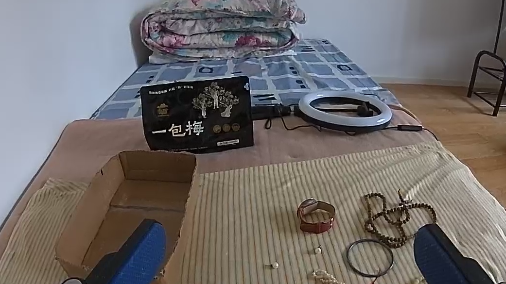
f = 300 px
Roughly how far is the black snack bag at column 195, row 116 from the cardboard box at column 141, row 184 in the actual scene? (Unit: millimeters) 184
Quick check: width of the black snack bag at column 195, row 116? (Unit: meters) 0.152
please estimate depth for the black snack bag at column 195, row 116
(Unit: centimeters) 61.0
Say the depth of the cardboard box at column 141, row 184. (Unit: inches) 20.0
